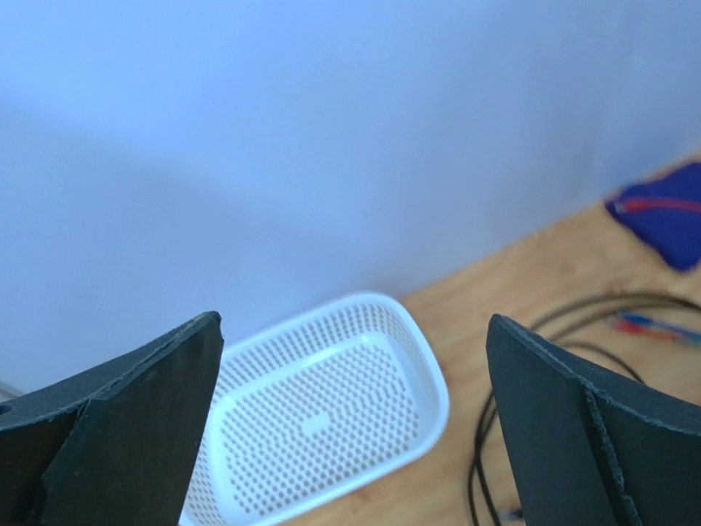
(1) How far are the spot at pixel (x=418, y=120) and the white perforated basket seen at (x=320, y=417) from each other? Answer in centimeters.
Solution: 39.1 centimeters
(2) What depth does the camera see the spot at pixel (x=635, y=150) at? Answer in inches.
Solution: 28.2 inches
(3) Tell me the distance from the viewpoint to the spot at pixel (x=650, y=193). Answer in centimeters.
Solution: 74.3 centimeters
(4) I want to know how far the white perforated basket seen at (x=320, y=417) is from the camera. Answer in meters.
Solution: 0.624 meters
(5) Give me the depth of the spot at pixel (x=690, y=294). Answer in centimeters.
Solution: 64.2 centimeters
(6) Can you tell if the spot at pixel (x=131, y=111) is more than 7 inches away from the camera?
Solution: Yes
